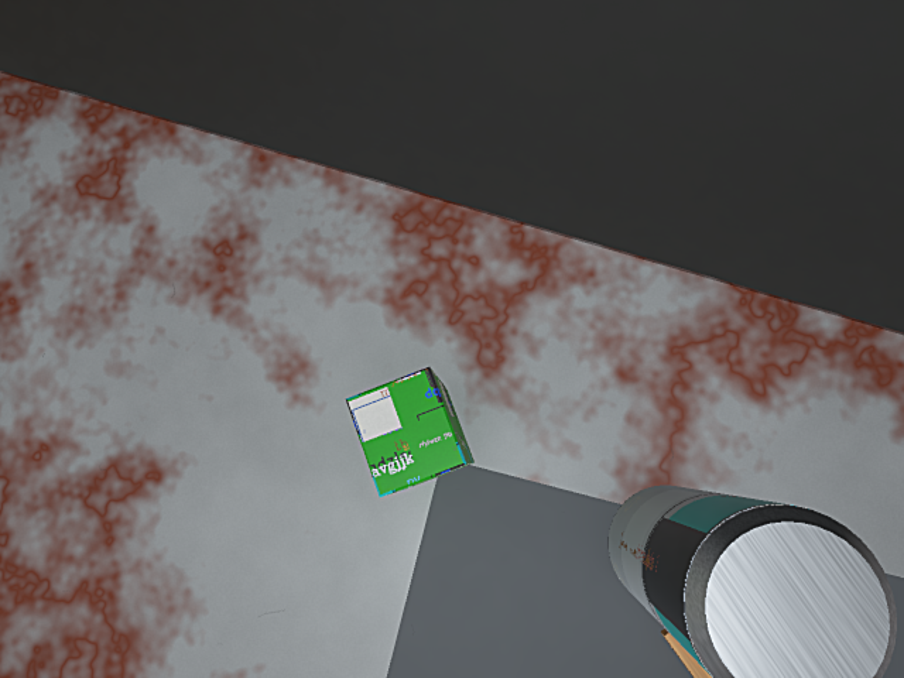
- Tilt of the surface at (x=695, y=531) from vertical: 0°
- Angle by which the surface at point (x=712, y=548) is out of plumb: 44°
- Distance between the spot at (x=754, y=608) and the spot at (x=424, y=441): 0.115 m
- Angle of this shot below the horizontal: 79°
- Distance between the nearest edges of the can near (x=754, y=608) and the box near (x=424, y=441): 0.067 m
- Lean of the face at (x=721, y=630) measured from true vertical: 90°
